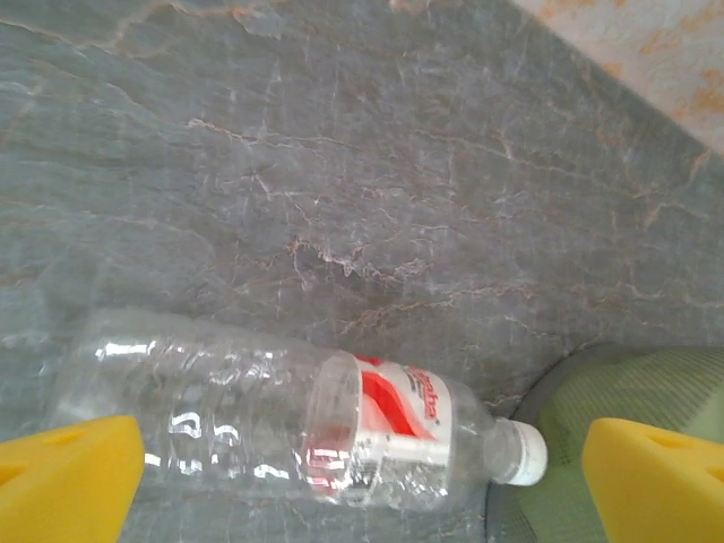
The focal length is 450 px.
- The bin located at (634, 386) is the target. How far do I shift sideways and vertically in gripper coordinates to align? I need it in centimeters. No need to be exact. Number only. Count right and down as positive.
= 14, 8
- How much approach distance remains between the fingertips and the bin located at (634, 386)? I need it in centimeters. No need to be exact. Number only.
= 11
